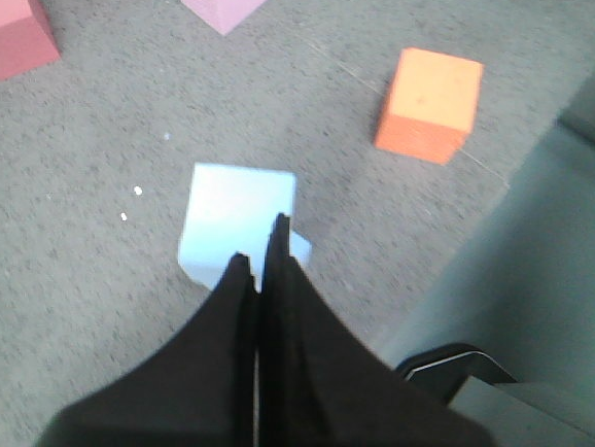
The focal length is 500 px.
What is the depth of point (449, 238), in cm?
39.4
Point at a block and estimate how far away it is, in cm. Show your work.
Pixel: (428, 112)
Edges: (417, 158), (444, 55)
Span in the image = sqrt((444 - 417)^2 + (158 - 55)^2) = 106 px
Real span: about 8.3 cm
Distance from the camera = focal length * real span / span in the image = 500 * 8.3 / 106 = 39.2 cm
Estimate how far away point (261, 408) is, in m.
0.103
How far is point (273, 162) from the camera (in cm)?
42.4
